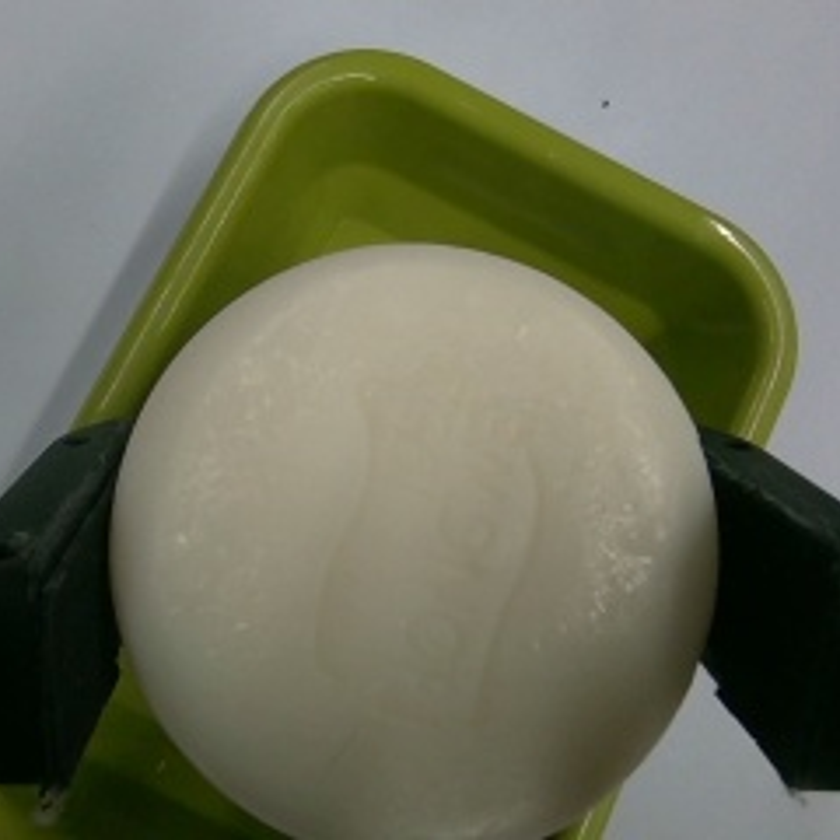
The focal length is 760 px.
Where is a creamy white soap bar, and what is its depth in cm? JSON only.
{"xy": [414, 512], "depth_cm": 7.3}
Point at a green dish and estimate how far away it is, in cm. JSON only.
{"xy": [376, 155], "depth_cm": 13.3}
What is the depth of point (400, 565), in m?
0.072
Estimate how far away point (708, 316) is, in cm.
12.7
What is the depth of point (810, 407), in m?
0.155
